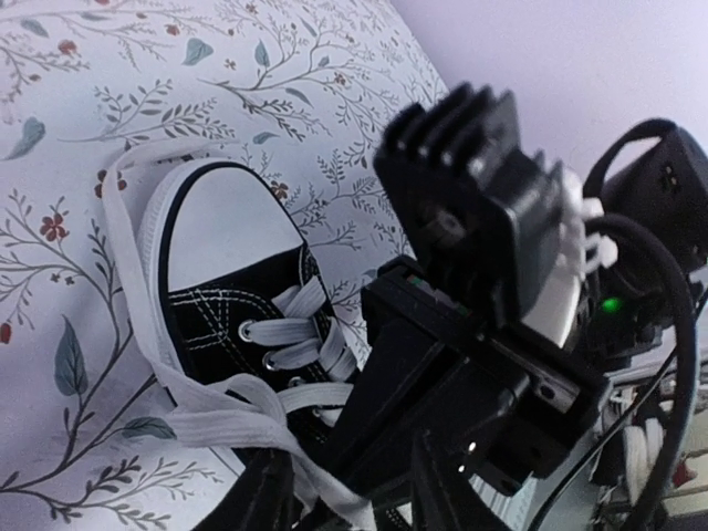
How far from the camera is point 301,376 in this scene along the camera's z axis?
151mm

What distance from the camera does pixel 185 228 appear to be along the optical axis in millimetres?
135

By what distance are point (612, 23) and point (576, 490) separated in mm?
752

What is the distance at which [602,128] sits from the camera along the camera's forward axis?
482mm

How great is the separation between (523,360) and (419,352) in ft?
0.115

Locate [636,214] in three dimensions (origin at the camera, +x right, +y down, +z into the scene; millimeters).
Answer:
(113, -18, 119)

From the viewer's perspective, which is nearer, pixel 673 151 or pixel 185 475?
pixel 673 151

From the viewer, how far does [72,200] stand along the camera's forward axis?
13.7 cm

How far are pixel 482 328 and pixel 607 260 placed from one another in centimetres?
4.7

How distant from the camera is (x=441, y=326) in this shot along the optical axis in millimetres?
121

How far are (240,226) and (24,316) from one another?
0.100 m

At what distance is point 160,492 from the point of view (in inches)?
4.92

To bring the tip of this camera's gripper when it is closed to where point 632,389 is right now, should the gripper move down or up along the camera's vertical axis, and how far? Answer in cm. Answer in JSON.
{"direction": "down", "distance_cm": 21.5}

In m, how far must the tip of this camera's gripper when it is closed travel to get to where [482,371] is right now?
0.045

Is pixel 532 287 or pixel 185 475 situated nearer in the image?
pixel 532 287

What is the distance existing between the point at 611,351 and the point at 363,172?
0.739 ft

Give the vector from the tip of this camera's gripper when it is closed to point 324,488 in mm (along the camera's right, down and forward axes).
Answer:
(-8, 12, -1)

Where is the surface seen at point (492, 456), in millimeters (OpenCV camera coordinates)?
(55, 76, 126)

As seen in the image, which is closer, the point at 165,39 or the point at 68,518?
the point at 68,518

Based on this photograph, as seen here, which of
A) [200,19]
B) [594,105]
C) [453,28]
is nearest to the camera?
[200,19]

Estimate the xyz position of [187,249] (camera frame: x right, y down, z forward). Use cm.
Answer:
(-6.2, -0.4, 13.5)

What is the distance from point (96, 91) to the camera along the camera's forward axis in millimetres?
156

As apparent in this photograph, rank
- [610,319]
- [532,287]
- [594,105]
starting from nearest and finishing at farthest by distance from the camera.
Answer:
1. [532,287]
2. [610,319]
3. [594,105]

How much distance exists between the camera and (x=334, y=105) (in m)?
0.305

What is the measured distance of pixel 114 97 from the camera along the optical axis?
6.42 inches

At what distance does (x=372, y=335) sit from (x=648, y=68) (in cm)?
60.2

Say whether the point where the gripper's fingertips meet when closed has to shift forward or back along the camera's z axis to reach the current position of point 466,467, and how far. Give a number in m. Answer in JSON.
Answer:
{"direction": "forward", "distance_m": 0.026}
